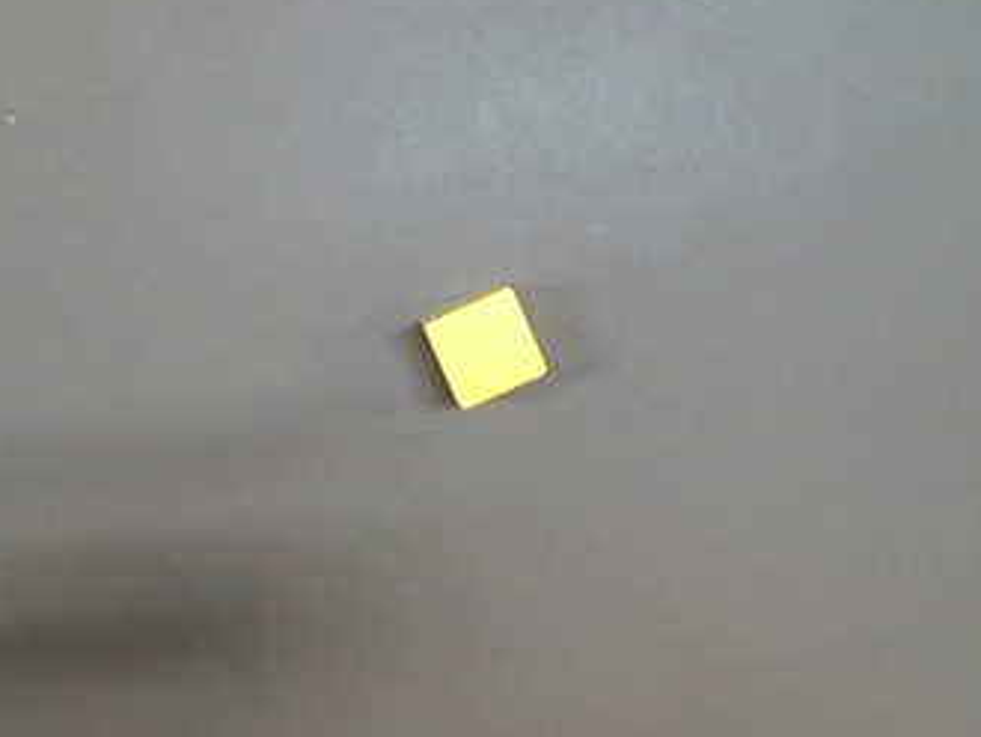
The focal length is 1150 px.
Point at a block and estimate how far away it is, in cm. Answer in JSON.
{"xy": [486, 343], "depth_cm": 61.2}
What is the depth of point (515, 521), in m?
0.667
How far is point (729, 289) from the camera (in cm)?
64.6
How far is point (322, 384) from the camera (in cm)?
65.3
